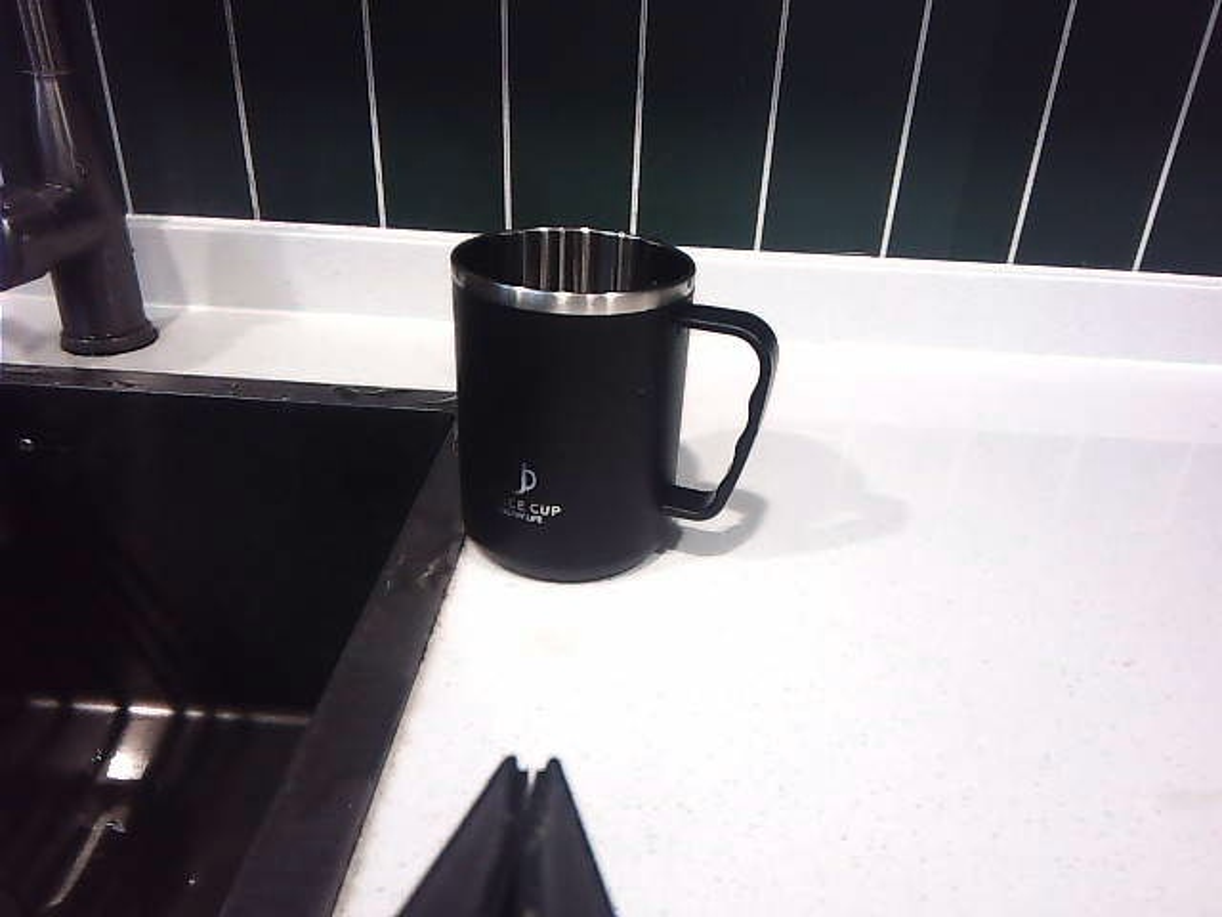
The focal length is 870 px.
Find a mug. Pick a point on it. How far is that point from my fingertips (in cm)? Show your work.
Where the fingertips would meet: at (540, 793), depth: about 9.6 cm
Mug: at (575, 319), depth: about 27.5 cm
Forward = object depth - fingertip depth = 27.5 - 9.6 = 17.9 cm
Right of the fingertips: about -0.6 cm
Down from the fingertips: about -8.0 cm
Straight-line distance = sqrt(forward^2 + right^2 + down^2) = sqrt(17.9^2 + (-0.6)^2 + (-8.0)^2) = 19.6 cm
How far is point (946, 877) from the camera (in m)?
0.219
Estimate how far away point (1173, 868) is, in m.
0.224
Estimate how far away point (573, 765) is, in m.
0.245
